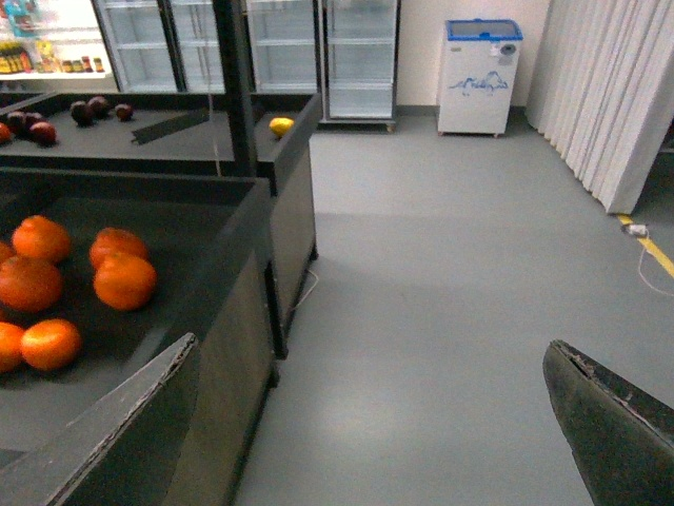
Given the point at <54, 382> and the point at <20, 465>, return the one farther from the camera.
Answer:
point at <54, 382>
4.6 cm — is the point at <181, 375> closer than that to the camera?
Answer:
no
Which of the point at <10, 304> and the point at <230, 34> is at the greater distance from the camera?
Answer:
point at <230, 34>
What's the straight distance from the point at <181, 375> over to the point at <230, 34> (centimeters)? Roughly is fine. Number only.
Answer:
95
